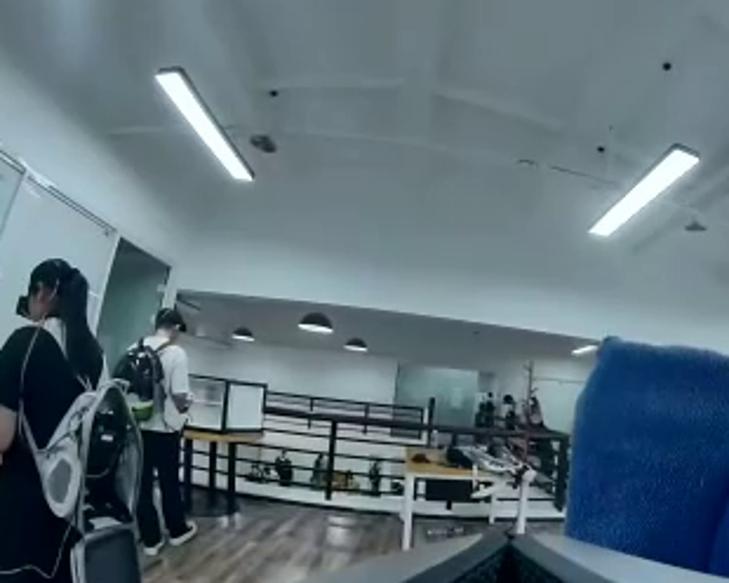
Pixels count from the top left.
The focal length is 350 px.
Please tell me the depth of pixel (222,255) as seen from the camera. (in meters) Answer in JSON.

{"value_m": 4.29}

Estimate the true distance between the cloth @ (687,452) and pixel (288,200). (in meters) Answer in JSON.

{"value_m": 4.44}

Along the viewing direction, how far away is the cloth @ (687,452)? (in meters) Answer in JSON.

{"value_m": 0.08}

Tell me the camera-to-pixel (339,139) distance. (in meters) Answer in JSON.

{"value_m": 3.69}

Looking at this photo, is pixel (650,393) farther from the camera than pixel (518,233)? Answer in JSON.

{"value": false}

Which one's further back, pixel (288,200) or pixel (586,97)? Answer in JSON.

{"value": "pixel (288,200)"}

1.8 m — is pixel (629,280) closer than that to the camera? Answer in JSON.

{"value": false}

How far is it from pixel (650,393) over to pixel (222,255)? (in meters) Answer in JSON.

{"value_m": 4.55}

